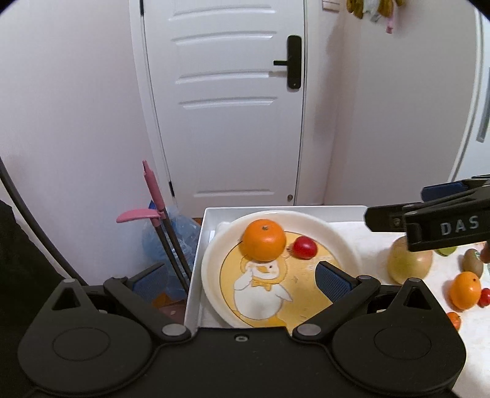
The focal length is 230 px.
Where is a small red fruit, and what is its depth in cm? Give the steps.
Location: (304, 247)
Endpoints: (296, 258), (312, 239)
Size in pixels = sqrt((312 - 296)^2 + (258 - 239)^2) = 25 px
Actual size: about 3.4 cm
Distance from the camera = focal length * actual size / size in pixels = 230 * 3.4 / 25 = 31.3 cm
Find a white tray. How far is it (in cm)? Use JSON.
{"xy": [202, 233], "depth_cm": 31.0}
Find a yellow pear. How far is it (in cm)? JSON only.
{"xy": [410, 260], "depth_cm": 23.4}
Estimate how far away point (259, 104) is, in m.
1.053
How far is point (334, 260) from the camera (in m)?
0.301
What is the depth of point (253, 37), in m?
0.830
